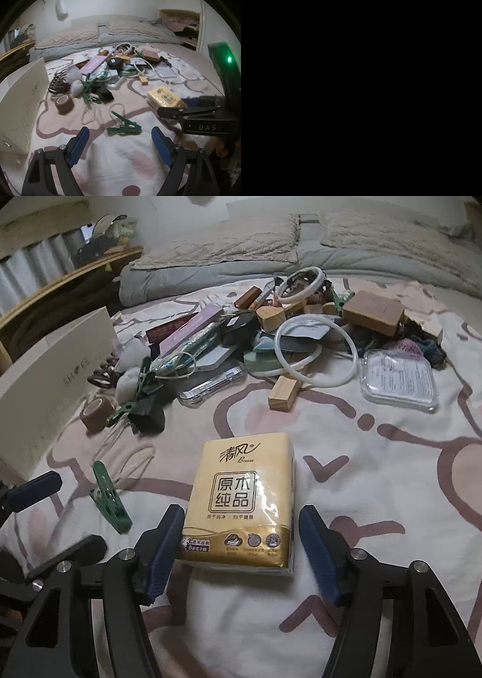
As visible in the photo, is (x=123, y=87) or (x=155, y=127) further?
(x=123, y=87)

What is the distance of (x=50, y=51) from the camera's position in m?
0.566

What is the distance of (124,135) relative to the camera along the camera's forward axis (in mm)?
136

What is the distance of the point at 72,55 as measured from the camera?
467 millimetres

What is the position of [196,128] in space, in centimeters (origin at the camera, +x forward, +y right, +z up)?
(7.2, 8.3, -2.7)

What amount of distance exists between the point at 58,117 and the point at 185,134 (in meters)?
0.249

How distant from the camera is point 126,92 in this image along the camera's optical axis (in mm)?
215

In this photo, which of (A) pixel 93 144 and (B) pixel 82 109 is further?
(B) pixel 82 109

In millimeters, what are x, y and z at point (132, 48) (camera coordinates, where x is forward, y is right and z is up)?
(340, 55, 231)

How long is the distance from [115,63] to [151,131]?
225 millimetres

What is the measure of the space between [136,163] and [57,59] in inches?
36.31

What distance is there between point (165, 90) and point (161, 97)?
0.99 inches

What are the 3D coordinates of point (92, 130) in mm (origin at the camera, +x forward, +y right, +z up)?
(146, -45, -44)

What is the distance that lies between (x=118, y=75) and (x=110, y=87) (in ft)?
0.182

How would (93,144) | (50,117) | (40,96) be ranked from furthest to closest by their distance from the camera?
(40,96) → (50,117) → (93,144)

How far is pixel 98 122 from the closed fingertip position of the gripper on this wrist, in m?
0.045

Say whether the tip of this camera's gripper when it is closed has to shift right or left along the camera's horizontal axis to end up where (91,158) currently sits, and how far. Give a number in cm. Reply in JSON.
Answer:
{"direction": "left", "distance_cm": 4.0}

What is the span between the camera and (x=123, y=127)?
0.448 feet

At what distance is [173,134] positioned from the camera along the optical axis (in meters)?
0.125

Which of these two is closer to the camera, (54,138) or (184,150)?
(184,150)

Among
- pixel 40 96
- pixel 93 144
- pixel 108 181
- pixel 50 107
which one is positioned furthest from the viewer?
pixel 40 96

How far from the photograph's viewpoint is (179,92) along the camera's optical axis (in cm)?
21.0

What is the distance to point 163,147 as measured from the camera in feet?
0.254

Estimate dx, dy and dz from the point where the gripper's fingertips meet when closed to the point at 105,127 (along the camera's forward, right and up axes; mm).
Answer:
(17, -22, -4)

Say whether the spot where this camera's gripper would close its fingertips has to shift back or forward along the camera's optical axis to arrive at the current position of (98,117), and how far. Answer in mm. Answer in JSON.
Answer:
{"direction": "forward", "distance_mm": 34}

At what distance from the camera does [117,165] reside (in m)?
0.104

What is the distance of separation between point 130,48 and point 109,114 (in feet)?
0.986
